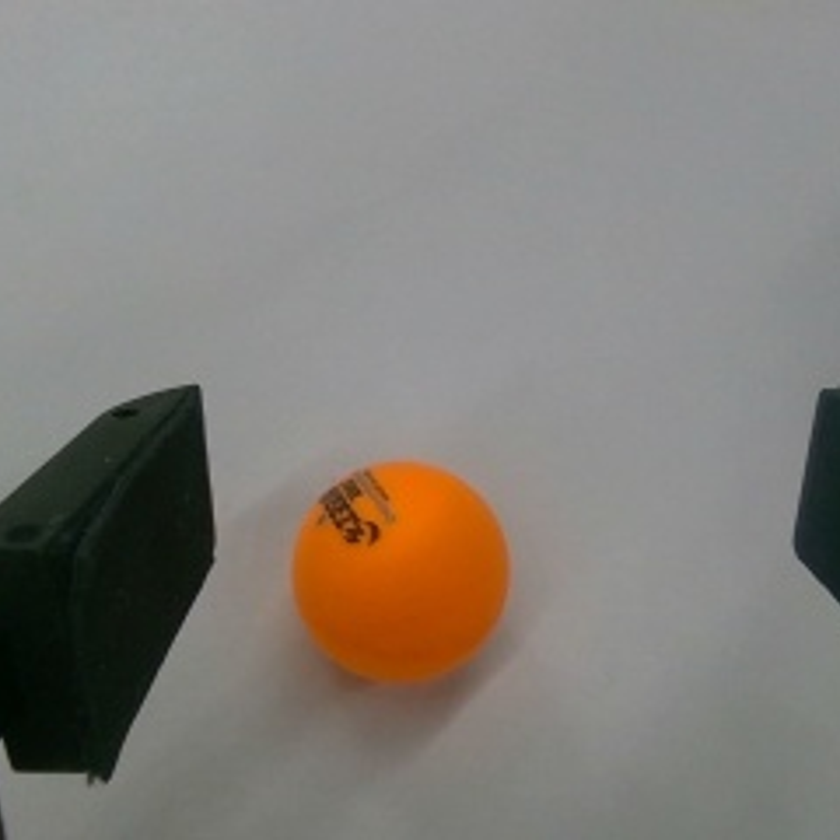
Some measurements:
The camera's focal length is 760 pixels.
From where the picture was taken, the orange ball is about 12.5 cm away.
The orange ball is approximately 3.8 cm in width.
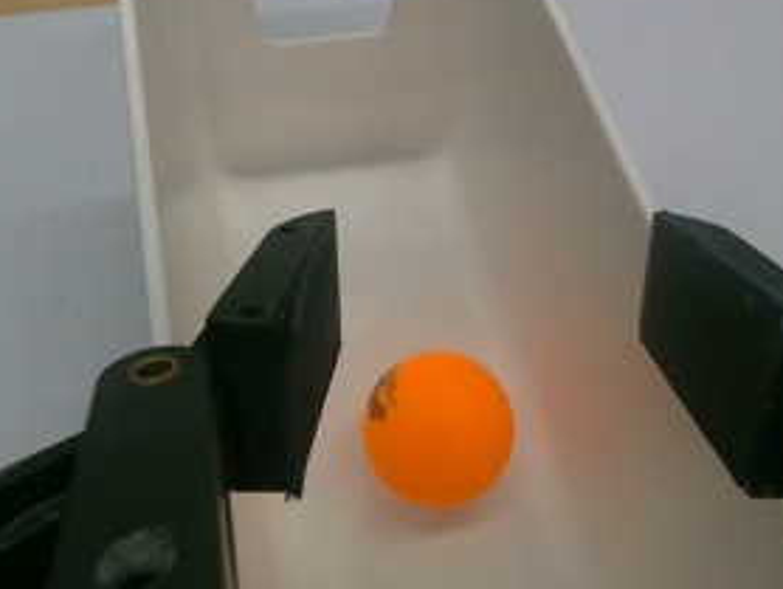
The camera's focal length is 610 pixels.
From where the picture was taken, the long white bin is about 18.0 cm away.
